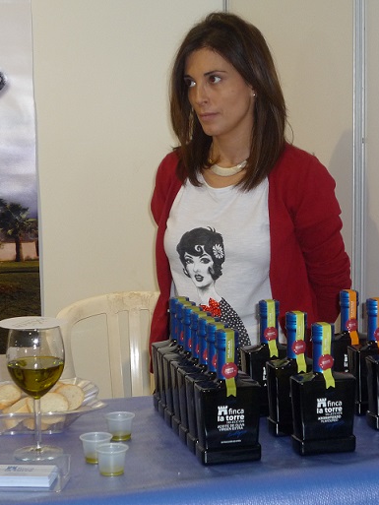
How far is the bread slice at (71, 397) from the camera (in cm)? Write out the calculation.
Endpoints: (61, 383), (78, 407)
Actual size ≈ 4.5 cm
Apparent size = sqrt((78 - 61)^2 + (407 - 383)^2) = 29 px
Focal length ≈ 1180 px
Depth = focal length * actual size / apparent size = 1180 * 4.5 / 29 = 183.1 cm
